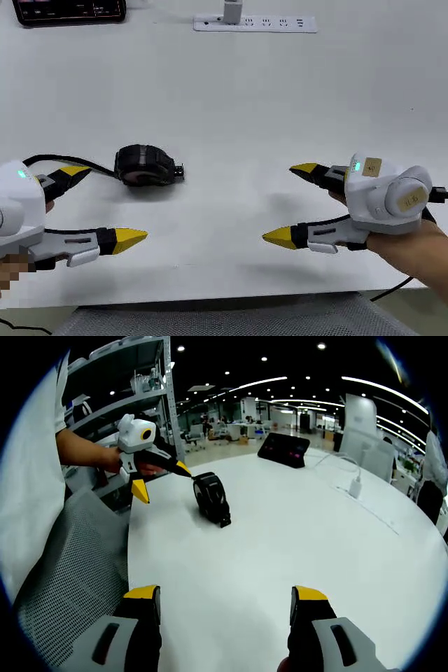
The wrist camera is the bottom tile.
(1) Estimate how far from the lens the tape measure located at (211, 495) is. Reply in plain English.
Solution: As far as I can tell, the tape measure located at (211, 495) is 27.1 cm from the camera.
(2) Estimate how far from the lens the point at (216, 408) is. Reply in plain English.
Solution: As far as I can tell, the point at (216, 408) is 477.1 cm from the camera.
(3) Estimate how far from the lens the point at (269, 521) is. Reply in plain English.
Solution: As far as I can tell, the point at (269, 521) is 28.5 cm from the camera.
